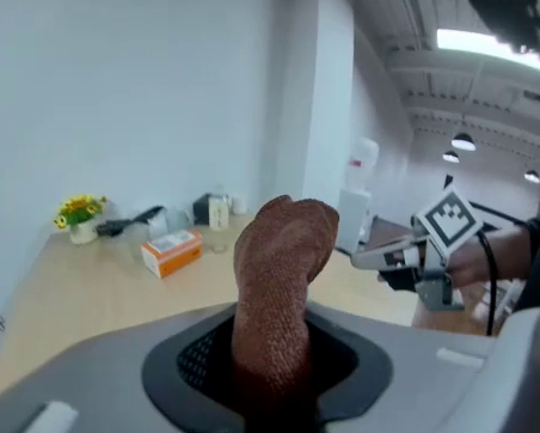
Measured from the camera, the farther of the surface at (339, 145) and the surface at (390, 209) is the surface at (390, 209).
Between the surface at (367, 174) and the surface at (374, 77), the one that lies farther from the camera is the surface at (374, 77).
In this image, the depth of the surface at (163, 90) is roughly 2.1 feet.
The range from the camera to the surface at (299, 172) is 3.8 feet.
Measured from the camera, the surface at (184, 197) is 2.9 feet away.
